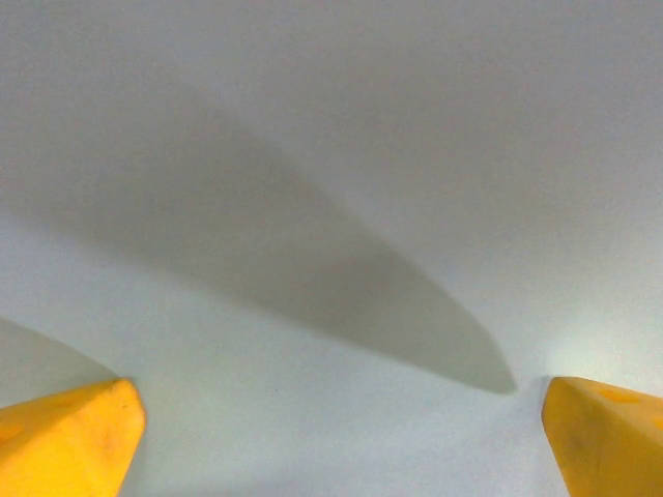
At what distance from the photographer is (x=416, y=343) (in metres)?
0.091

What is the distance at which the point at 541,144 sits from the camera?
80mm

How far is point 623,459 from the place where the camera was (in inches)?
2.71

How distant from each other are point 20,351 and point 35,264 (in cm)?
2.2

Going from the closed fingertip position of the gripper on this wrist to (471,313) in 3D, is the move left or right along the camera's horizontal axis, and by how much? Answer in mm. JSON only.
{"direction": "right", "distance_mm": 29}

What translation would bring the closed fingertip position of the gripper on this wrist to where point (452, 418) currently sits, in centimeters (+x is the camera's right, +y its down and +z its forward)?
(2.7, 0.6, 0.4)

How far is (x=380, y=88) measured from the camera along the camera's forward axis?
0.076 meters

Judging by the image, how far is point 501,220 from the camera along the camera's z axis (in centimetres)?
8.4

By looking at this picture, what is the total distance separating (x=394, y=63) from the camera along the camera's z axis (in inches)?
2.95

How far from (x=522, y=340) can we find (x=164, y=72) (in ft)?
0.304

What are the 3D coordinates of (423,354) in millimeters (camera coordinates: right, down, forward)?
(21, 24, 92)

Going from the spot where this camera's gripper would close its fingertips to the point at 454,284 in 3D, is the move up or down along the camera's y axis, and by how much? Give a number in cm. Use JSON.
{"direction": "up", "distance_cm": 2.7}

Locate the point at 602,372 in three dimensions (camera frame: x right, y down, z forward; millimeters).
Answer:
(63, 29, 95)

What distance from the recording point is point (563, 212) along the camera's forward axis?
8.4cm

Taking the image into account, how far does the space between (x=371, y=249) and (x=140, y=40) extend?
5.8cm

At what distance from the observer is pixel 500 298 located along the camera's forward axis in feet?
0.291

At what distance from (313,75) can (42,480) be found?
8.3 centimetres

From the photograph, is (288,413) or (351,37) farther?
(288,413)

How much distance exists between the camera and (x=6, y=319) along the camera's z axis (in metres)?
0.087

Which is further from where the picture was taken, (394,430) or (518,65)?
(394,430)

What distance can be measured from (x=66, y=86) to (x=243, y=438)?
3.30 inches

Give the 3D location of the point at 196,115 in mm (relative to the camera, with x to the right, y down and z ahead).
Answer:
(-26, -25, 77)

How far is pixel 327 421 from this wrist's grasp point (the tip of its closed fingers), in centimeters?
0.7

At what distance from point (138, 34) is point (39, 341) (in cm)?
6.8
